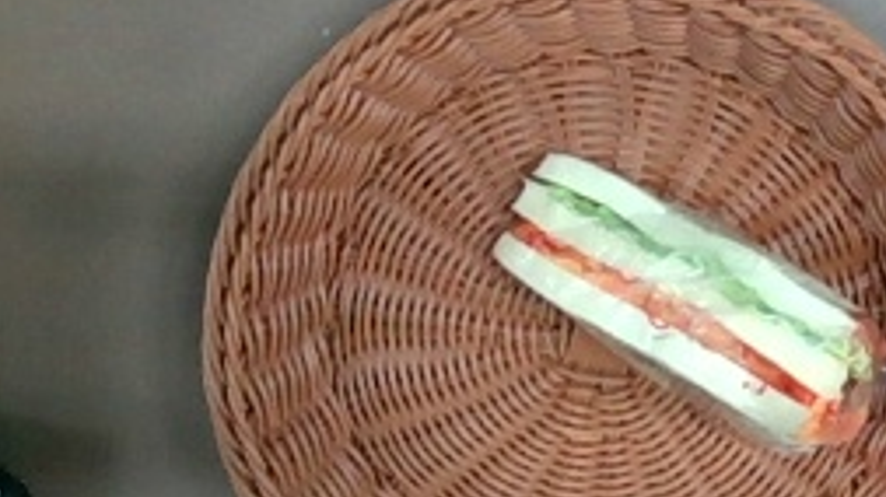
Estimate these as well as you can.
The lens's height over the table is fifty-three centimetres.
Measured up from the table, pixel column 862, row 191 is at two centimetres.
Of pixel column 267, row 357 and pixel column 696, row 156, pixel column 696, row 156 is lower.
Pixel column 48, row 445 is zero centimetres above the table.
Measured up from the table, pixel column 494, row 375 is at two centimetres.
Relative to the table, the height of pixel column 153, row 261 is zero centimetres.
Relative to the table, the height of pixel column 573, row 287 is seven centimetres.
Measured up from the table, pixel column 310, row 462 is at four centimetres.
